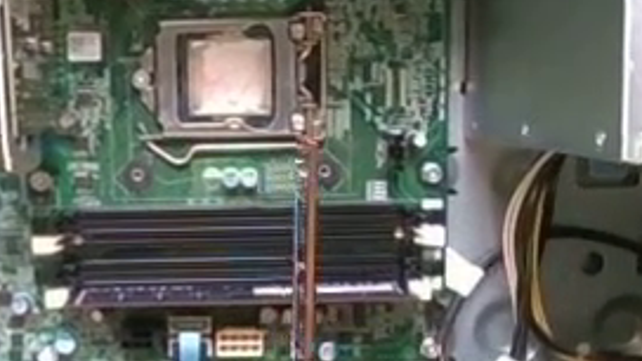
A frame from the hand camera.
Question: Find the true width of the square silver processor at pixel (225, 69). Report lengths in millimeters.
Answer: Around 56 millimeters

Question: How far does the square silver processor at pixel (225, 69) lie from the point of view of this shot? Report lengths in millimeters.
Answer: Around 366 millimeters

